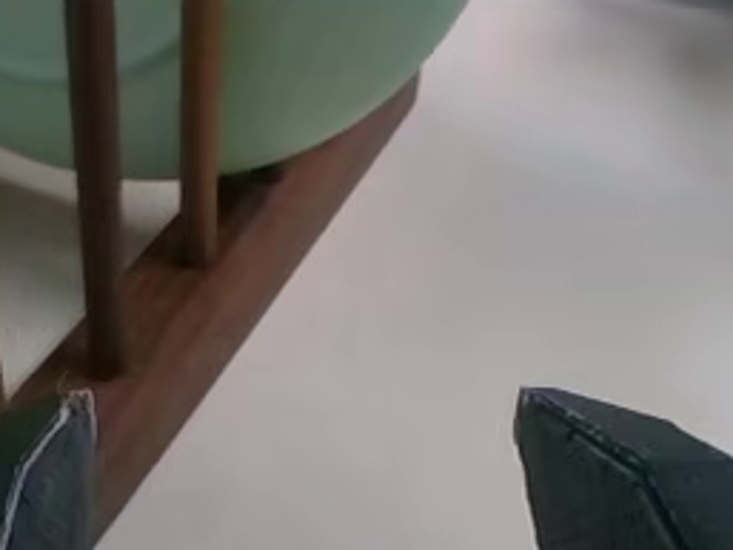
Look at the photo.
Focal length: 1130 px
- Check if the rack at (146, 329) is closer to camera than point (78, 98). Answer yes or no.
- no
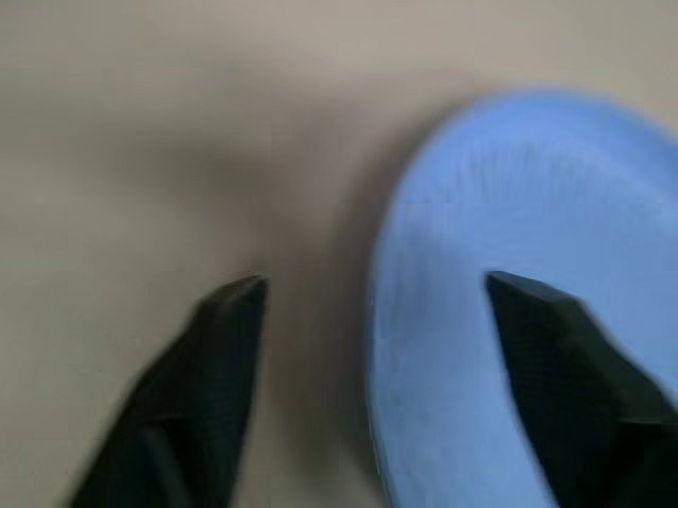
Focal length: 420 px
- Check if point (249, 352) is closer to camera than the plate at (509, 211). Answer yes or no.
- yes
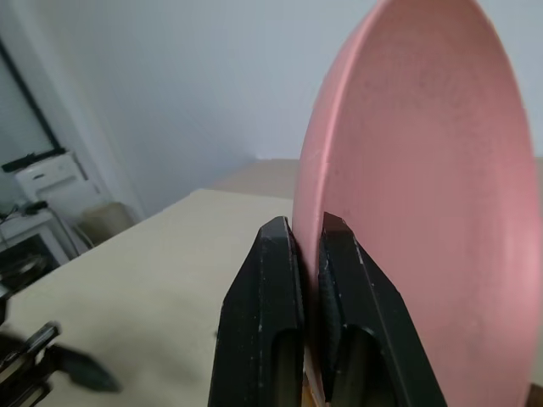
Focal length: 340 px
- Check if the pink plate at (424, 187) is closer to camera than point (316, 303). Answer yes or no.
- no
